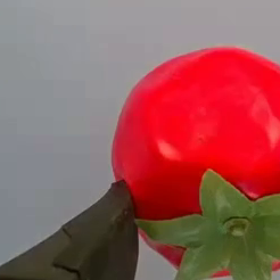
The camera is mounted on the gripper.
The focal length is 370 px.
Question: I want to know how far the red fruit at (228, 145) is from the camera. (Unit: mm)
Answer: About 87 millimetres.

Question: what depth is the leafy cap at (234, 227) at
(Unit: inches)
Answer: About 3.5 inches.

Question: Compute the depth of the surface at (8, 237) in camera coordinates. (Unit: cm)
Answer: About 18.9 centimetres.

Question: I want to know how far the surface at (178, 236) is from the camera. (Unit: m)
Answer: About 0.092 metres.

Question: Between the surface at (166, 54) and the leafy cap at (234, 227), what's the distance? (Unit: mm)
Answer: About 126 millimetres.

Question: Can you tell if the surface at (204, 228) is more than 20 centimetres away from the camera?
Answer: No.

